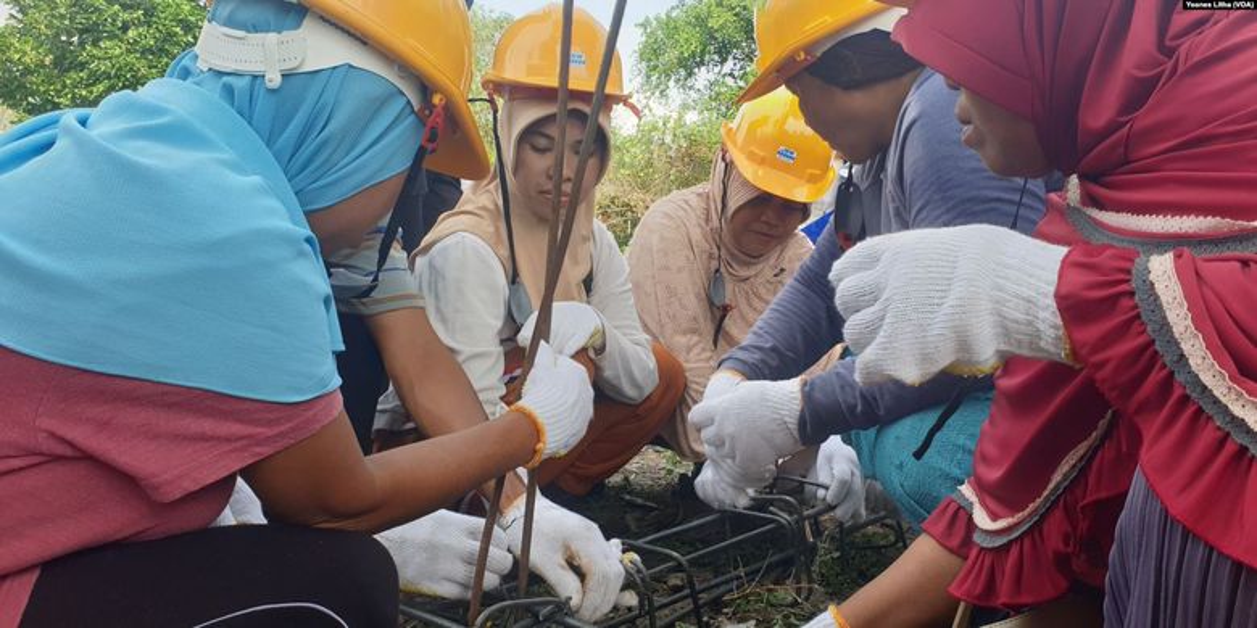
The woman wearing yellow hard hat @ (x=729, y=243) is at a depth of 2.6 m.
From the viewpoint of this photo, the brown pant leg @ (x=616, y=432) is 2.3 m away.
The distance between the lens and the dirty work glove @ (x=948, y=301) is 1.1 m.
